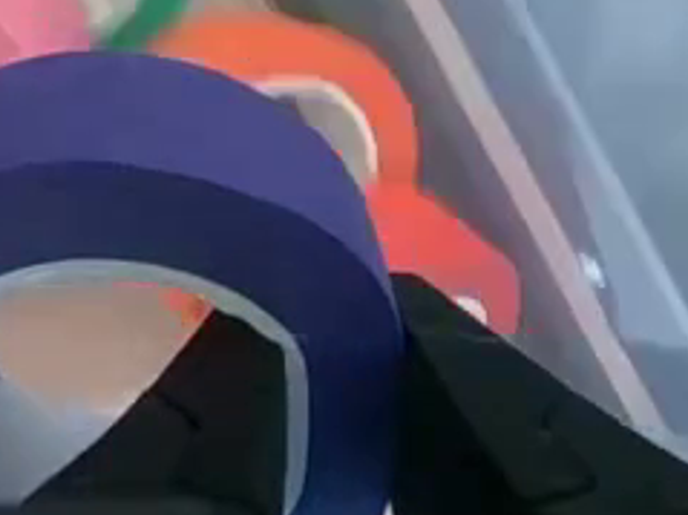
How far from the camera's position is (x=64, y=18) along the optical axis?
157mm

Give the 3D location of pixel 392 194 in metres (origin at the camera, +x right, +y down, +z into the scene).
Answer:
(0.009, -0.012, 0.176)

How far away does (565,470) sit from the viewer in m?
0.07

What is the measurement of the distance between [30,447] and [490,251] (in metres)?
0.10

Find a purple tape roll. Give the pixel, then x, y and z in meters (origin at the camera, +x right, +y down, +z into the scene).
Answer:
[84,231], at (-0.023, -0.002, 0.080)

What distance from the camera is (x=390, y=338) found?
9.0 cm

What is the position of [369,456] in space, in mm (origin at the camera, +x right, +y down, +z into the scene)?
(2, 19, 94)

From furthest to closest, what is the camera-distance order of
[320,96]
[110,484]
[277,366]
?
[320,96] > [277,366] > [110,484]

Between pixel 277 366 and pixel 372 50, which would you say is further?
pixel 372 50

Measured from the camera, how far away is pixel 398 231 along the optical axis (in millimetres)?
171

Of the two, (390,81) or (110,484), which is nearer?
(110,484)

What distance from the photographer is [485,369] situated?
0.270 feet

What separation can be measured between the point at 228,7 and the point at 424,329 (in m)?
0.13

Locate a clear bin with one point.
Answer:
(539, 162)

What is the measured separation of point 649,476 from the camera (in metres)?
0.07

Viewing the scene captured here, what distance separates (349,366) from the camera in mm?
89

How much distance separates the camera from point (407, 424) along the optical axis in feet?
0.29

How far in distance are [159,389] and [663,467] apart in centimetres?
3.8

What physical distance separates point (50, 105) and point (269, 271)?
26 mm
